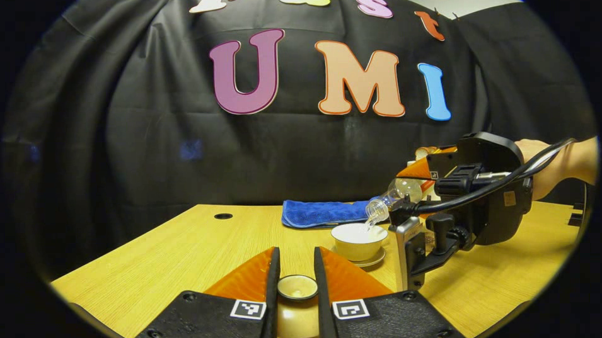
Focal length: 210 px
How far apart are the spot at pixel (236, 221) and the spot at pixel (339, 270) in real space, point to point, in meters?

0.418 metres

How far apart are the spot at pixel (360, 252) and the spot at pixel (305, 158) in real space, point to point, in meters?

0.425 metres

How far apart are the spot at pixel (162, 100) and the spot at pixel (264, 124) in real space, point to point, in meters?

0.380 metres

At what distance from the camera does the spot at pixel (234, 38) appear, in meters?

0.540 metres

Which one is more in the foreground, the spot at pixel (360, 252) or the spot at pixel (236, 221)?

the spot at pixel (360, 252)

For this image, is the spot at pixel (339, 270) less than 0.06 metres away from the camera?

no

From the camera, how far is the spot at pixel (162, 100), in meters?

0.534 metres

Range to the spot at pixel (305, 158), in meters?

0.634 metres

